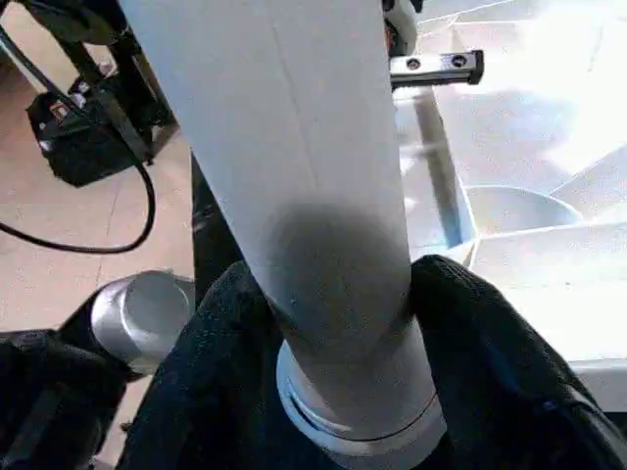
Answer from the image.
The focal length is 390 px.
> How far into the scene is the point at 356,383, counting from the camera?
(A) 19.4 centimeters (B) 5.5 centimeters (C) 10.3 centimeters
(C) 10.3 centimeters
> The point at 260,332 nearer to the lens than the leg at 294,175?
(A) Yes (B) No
(B) No
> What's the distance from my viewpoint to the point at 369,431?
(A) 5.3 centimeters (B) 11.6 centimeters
(B) 11.6 centimeters
